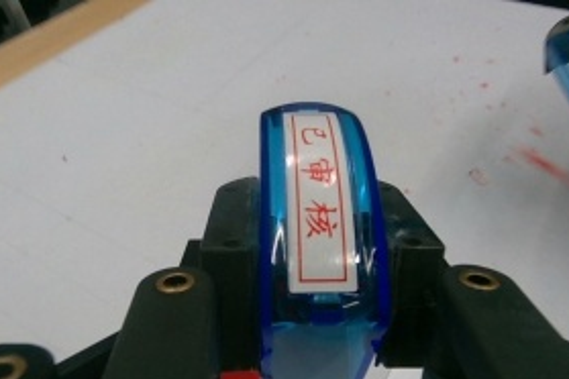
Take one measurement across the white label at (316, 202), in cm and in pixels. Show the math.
Physical size ≈ 1.1 cm
Edges: (288, 203), (349, 202)
Size in the image = √((349 - 288)² + (203 - 202)²) = 61 px
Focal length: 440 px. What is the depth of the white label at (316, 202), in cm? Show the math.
Depth = focal length · physical size / size in the image = 440 · 1.1 / 61 = 7.9 cm
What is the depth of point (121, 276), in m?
0.229
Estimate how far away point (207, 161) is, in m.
0.281
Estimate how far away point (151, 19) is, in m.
0.404
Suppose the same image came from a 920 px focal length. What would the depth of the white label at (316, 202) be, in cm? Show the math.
Depth = focal length · physical size / size in the image = 920 · 1.1 / 61 = 16.6 cm
